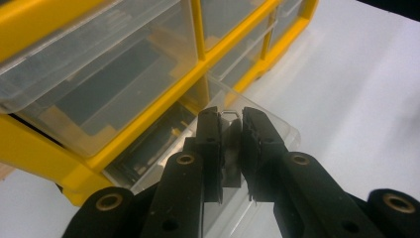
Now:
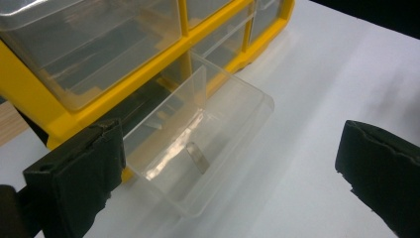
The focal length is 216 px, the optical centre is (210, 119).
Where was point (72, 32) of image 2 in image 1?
[81, 86]
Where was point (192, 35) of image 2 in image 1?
[209, 58]
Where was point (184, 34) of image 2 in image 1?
[201, 57]
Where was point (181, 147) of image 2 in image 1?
hidden
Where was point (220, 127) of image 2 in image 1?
hidden
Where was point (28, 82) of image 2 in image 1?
[38, 148]
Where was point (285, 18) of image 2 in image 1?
[307, 17]
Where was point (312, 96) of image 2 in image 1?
[337, 107]
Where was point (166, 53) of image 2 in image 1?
[182, 81]
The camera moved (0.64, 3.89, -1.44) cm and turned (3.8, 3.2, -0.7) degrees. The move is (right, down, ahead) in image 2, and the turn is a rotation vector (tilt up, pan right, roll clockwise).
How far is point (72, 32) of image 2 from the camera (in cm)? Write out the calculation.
In image 1: (81, 86)
Lens distortion: small
Corrected for the turn = (81, 86) rotated by (-3.8, -3.2, 0.7) degrees = (66, 98)
Disparity in y = 98 − 32 = 66 px
Pixels from centre = 98 − 119 = -21 px
Depth = (focal length × move down − pixels from centre × move ahead) / disparity = (216 × 3.89 − (-21) × (-1.44)) / 66 = (840.24 − 30.24) / 66 = 810 / 66 = 12.3 cm
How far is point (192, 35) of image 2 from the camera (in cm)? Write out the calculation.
In image 1: (209, 58)
Lens distortion: small
Corrected for the turn = (209, 58) rotated by (-3.8, -3.2, 0.7) degrees = (198, 73)
Disparity in y = 73 − 35 = 38 px
Pixels from centre = 73 − 119 = -46 px
Depth = (focal length × move down − pixels from centre × move ahead) / disparity = (216 × 3.89 − (-46) × (-1.44)) / 38 = (840.24 − 66.24) / 38 = 774 / 38 = 20.4 cm
